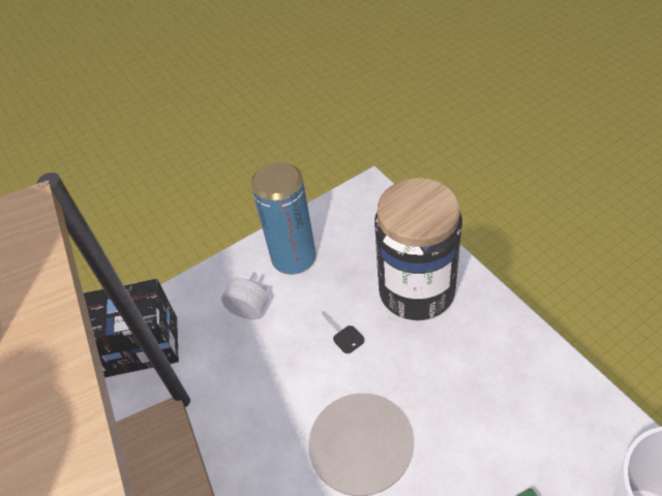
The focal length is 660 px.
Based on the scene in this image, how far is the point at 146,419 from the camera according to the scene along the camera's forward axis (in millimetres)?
644

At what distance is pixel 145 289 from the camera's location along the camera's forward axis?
669 mm

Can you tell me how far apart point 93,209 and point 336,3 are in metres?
1.088

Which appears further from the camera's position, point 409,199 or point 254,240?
point 254,240

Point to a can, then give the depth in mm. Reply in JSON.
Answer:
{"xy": [284, 217], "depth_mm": 675}

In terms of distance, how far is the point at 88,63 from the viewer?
2121mm

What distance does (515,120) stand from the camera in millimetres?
1784

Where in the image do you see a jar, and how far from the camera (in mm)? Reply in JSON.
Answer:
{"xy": [418, 248], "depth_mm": 605}

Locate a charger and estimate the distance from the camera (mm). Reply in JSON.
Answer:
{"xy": [245, 298], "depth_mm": 691}

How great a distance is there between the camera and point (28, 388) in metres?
0.330

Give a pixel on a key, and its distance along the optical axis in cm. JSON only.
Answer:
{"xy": [345, 336], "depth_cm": 69.5}

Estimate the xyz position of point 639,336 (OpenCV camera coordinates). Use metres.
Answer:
(0.647, 0.185, 1.337)

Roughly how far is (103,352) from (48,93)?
1622mm

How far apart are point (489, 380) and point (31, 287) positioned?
1.451 ft

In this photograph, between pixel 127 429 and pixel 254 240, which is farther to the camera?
pixel 254 240

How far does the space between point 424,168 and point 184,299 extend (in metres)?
1.067

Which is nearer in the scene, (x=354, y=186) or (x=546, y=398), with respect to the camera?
(x=546, y=398)

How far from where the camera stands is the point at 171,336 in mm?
687

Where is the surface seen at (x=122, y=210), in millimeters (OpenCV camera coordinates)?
(-529, -96, 1702)

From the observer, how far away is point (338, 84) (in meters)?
1.950

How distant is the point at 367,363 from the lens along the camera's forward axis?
676 millimetres
